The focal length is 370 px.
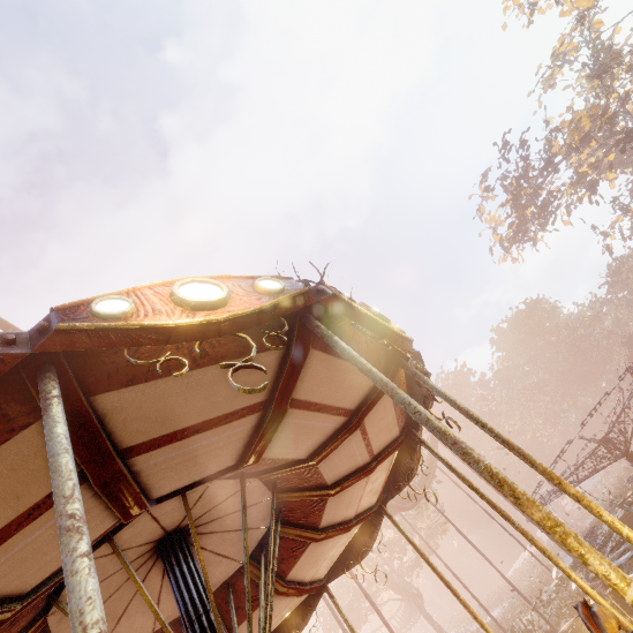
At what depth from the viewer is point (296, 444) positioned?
418 centimetres

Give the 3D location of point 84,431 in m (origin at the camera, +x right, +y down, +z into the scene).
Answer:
(-1.51, 0.75, 2.39)

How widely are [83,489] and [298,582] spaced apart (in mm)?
5018

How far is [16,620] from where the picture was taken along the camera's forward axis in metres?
3.20

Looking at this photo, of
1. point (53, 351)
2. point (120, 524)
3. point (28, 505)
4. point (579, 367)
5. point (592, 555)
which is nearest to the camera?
point (592, 555)

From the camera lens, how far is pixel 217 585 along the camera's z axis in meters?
5.57

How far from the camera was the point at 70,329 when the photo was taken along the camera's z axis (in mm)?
2048

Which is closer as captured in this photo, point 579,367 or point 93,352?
point 93,352

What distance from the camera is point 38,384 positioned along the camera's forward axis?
204 cm

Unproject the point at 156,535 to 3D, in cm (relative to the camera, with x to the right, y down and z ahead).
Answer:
(-195, 265, 452)

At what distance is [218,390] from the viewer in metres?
3.01

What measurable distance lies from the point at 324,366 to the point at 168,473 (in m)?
1.68

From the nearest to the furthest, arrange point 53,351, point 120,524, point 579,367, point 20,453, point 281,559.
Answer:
point 53,351 < point 20,453 < point 120,524 < point 281,559 < point 579,367

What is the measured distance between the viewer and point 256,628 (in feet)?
20.1

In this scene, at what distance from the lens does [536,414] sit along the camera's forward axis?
79.0 metres

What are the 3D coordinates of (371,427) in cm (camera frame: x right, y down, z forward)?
(74, 150, 508)

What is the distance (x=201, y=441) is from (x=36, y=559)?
4.54 ft

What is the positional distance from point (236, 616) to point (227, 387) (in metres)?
4.84

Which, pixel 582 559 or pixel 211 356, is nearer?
pixel 582 559

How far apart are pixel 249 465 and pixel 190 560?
1800 mm

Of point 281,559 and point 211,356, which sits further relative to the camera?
point 281,559

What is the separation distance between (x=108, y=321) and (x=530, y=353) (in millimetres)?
81748

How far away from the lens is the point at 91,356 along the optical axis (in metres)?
2.34
